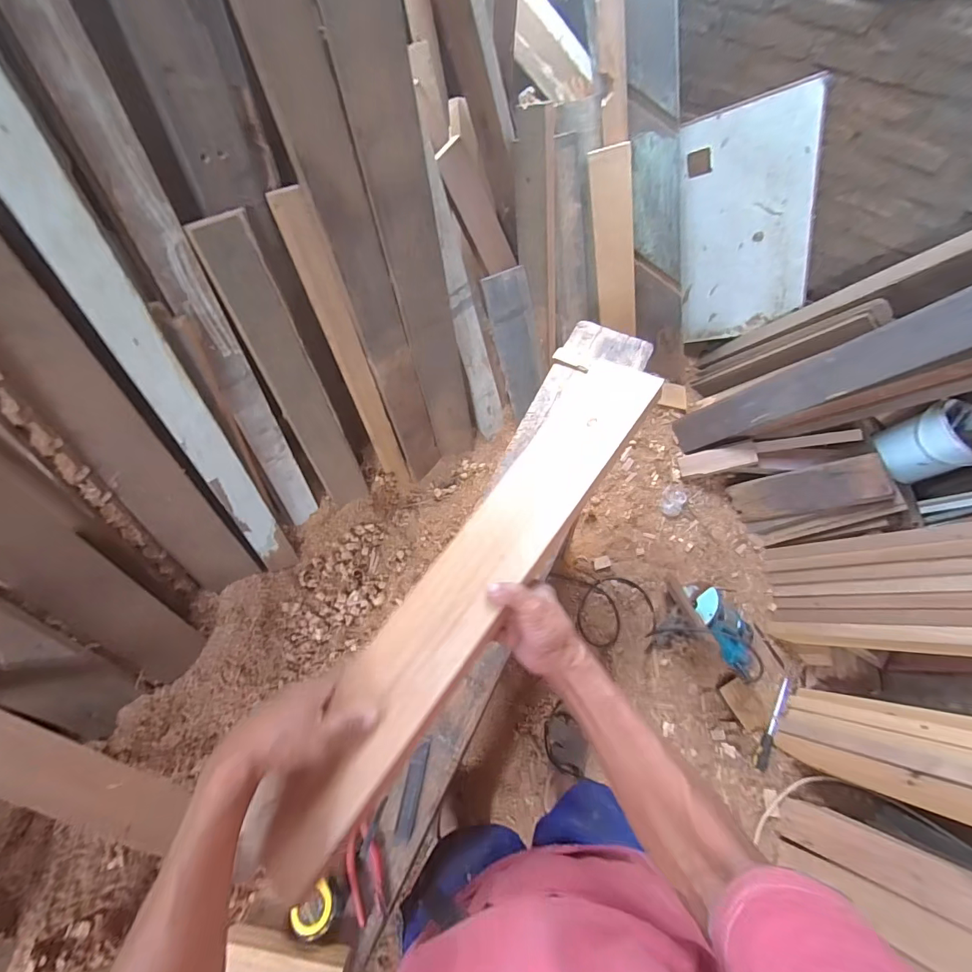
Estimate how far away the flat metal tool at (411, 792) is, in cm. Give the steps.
Opposite edges: (422, 742), (401, 844)
Physical span across the line of sight ~ 15.7 cm
Span in the image = sqrt((422 - 401)**2 + (844 - 742)**2) = 104 px
Focal length ~ 440 px
Depth = focal length * physical span / span in the image = 440 * 15.7 / 104 = 66.4 cm
